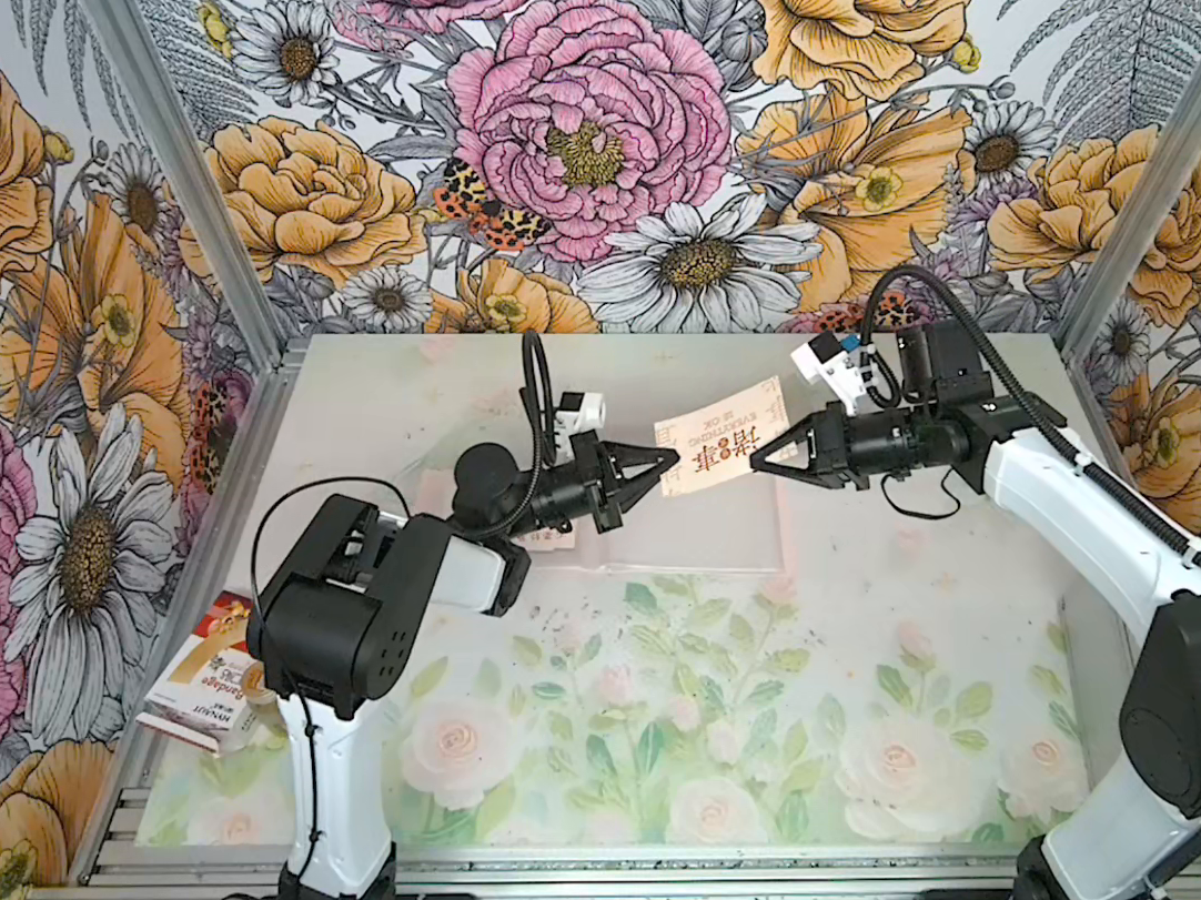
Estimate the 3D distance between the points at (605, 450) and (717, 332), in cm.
47.8
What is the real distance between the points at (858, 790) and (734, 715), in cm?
14.1
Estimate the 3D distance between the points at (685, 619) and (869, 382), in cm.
35.7
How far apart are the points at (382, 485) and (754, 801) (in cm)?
50.8
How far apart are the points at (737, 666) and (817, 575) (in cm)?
15.6
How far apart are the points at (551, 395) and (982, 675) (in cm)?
56.3
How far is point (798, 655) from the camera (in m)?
0.934
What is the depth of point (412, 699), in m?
0.901
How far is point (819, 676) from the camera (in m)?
0.922
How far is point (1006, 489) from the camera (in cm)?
62.2
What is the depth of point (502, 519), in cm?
77.1
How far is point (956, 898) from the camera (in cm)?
77.3
